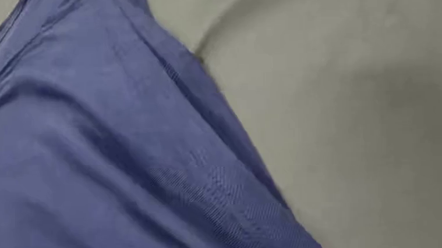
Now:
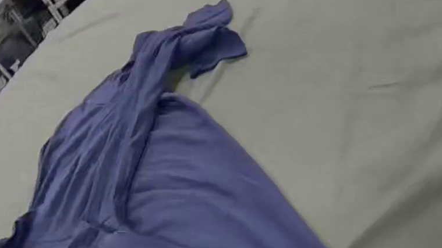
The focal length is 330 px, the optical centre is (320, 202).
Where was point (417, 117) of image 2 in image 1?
[175, 3]
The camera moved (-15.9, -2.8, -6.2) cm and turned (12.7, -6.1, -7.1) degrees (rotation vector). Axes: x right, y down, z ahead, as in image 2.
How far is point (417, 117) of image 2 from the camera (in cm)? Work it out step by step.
In image 1: (175, 3)
Lens distortion: too large to triangulate
Depth by eye ≈ 30.0 cm
